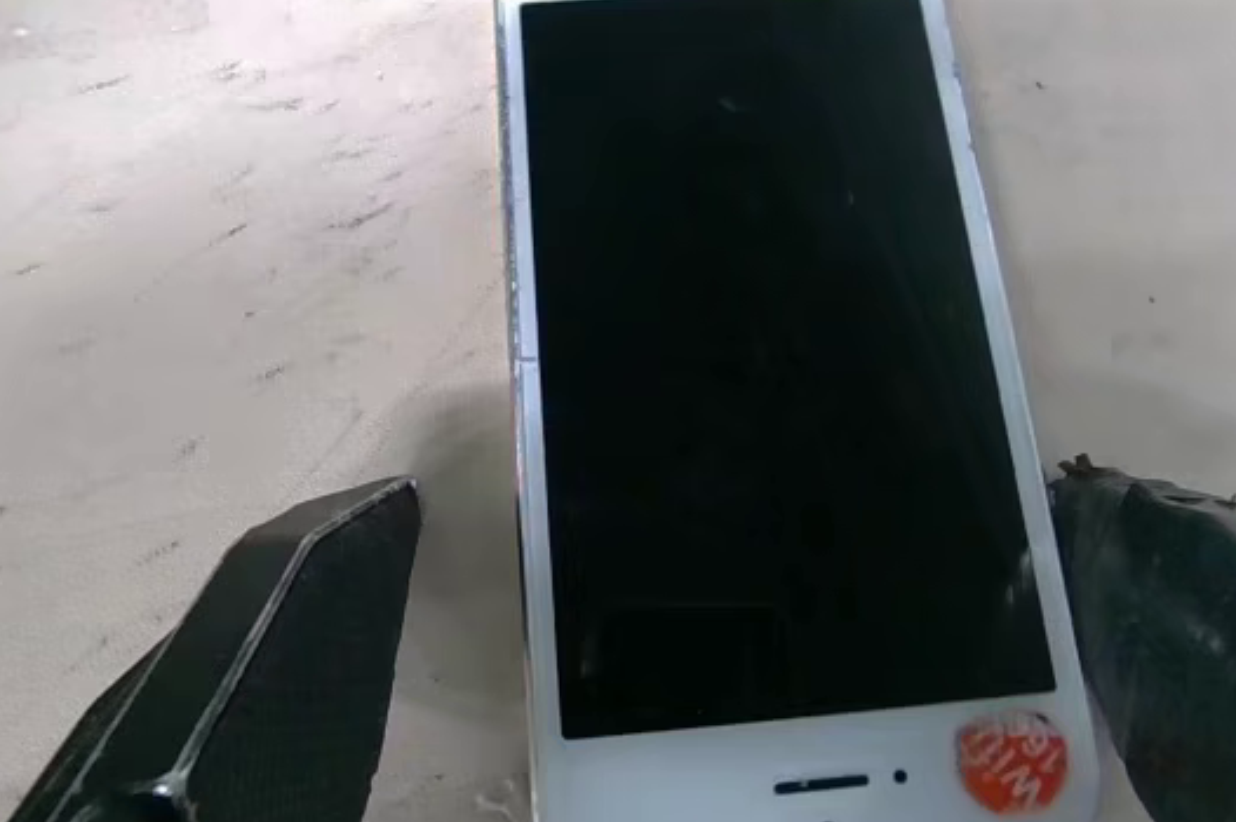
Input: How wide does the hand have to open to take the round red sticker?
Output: 1.1 cm
